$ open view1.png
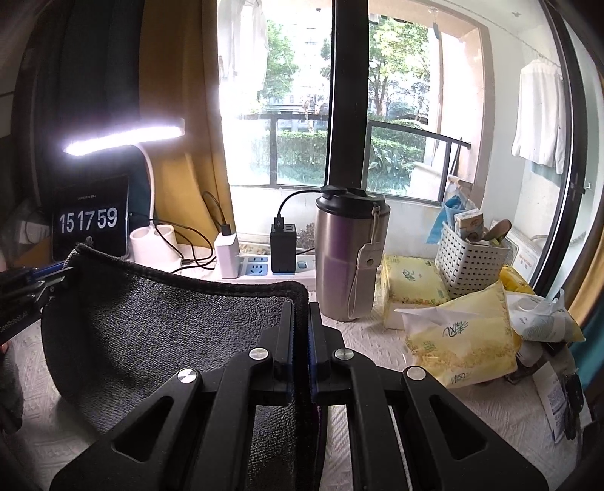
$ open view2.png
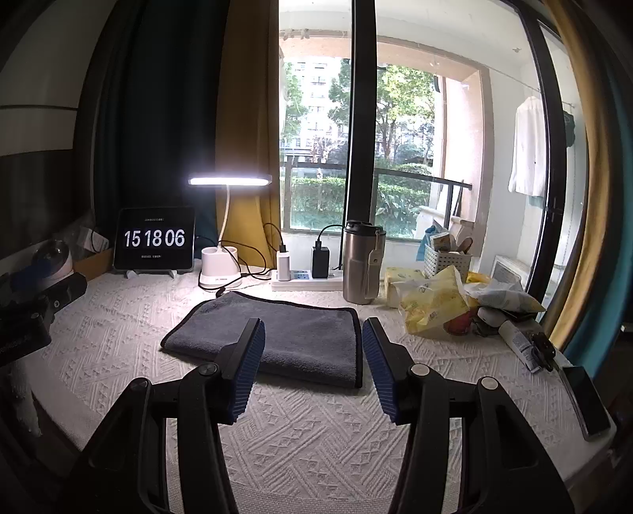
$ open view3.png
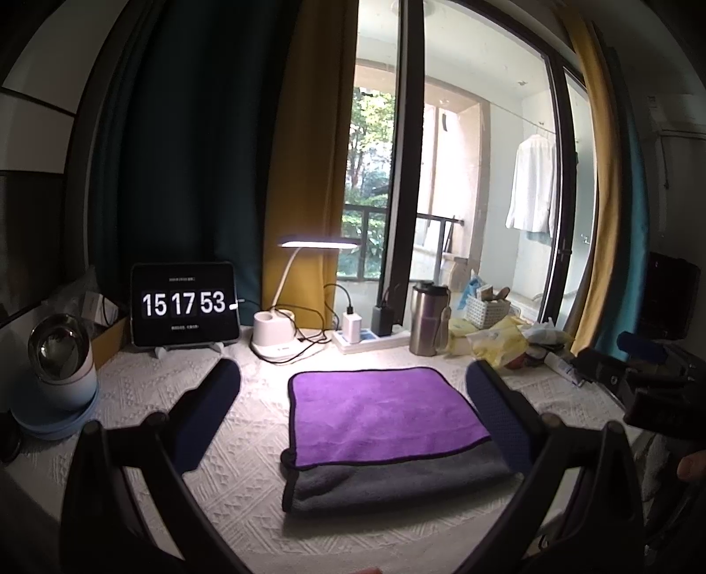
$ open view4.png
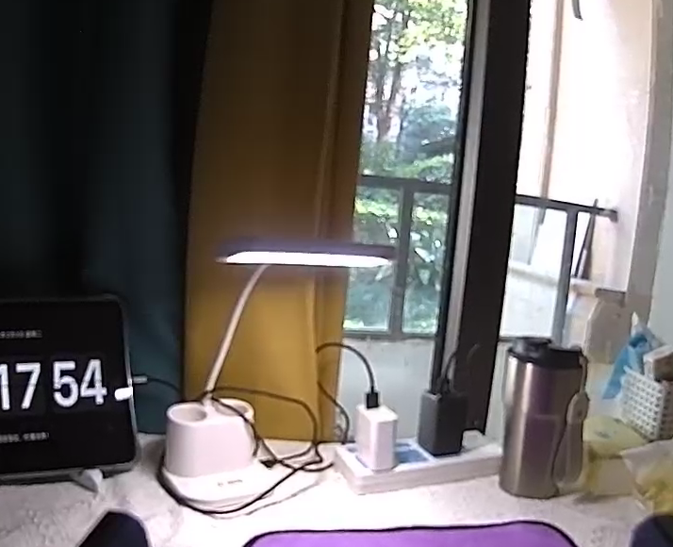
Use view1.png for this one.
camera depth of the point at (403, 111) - 171.9 centimeters
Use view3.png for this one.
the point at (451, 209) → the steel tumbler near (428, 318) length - 235.5 centimeters
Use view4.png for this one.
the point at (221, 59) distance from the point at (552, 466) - 52.7 centimeters
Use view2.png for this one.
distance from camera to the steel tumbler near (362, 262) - 47.2 centimeters
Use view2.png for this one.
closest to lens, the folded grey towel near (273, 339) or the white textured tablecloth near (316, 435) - The white textured tablecloth
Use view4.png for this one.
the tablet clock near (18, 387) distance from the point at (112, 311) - 13.0 centimeters
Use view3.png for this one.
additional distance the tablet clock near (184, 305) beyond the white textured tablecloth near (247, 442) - 19.9 centimeters
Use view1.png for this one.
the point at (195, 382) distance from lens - 6.1 centimeters
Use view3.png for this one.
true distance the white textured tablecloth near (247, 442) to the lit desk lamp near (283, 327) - 29.1 centimeters
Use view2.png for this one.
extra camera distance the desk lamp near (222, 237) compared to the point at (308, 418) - 34.8 centimeters
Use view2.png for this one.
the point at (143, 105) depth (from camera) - 47.8 centimeters
